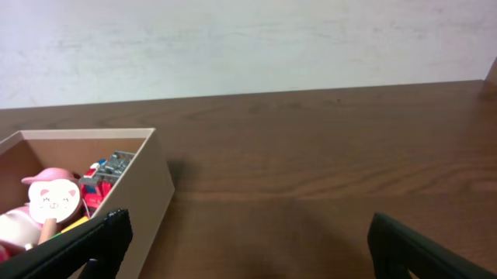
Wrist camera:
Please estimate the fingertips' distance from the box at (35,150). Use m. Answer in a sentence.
Right now, the box is 0.355 m from the gripper tips.
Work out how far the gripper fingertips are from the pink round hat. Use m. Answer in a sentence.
The Euclidean distance from the gripper fingertips to the pink round hat is 0.310 m.
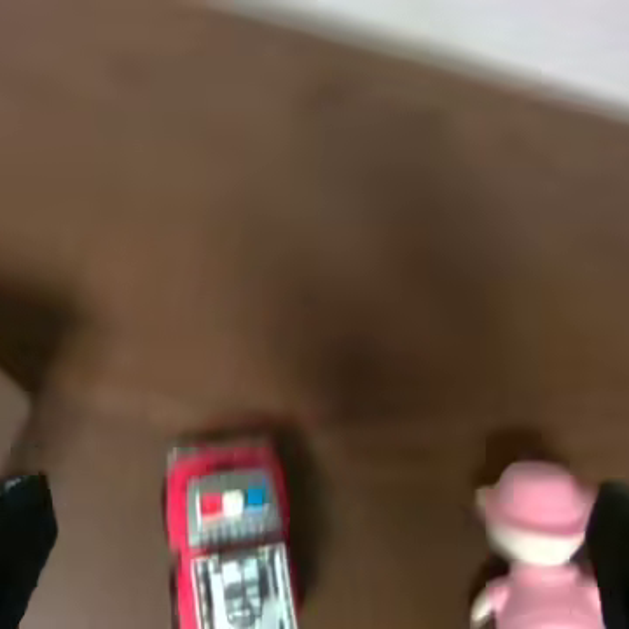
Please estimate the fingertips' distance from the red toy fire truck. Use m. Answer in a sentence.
Right now, the red toy fire truck is 0.162 m from the gripper tips.
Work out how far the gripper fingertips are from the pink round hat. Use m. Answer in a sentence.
The Euclidean distance from the gripper fingertips to the pink round hat is 0.238 m.
